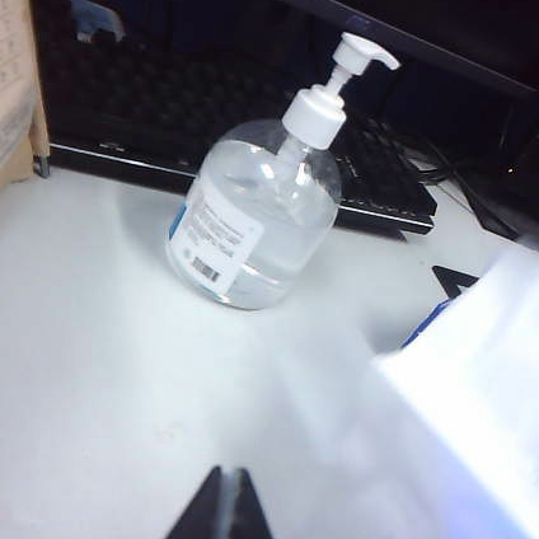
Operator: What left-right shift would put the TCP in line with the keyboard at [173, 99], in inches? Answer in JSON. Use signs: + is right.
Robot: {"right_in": -3.0}
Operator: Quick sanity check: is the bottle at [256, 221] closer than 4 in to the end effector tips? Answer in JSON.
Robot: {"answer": false}
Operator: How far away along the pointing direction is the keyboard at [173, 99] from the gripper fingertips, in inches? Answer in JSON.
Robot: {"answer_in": 14.3}
